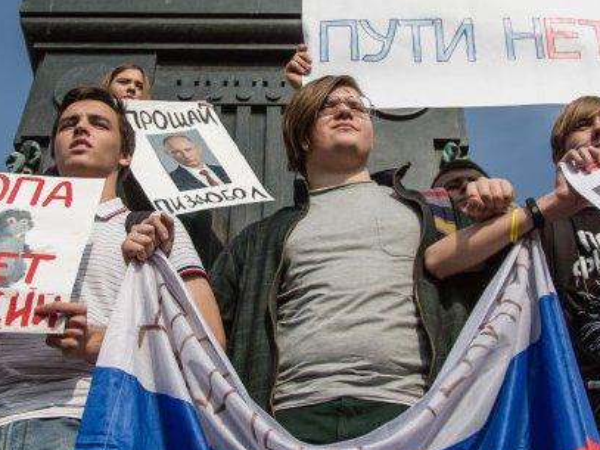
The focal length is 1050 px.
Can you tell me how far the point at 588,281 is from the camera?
10.4ft

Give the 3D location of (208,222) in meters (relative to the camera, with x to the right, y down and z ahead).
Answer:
(-0.36, -0.01, 4.15)

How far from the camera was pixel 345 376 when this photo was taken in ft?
8.95

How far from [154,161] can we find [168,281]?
1168 mm

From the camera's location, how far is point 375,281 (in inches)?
115

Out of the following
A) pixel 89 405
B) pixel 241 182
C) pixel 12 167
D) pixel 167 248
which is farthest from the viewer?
pixel 12 167

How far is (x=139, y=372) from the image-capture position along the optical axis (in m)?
2.69

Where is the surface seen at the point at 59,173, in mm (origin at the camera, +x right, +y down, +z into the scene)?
(-833, -179, 3612)

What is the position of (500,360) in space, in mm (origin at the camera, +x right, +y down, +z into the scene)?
(511, 346, 2694)

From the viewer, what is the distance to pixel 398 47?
4446mm

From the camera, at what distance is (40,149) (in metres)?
5.13

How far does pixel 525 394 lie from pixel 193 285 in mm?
981

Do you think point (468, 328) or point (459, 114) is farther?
point (459, 114)

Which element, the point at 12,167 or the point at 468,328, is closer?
the point at 468,328

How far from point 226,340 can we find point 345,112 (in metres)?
0.85

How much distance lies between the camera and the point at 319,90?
3.48 m

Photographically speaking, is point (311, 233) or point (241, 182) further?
point (241, 182)

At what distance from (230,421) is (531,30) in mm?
2475

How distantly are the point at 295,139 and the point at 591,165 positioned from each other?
3.20 ft

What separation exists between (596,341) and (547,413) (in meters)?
0.55

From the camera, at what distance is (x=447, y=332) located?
2.88 m

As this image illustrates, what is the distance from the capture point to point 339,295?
2.90m

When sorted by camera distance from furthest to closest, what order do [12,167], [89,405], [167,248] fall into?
[12,167]
[167,248]
[89,405]
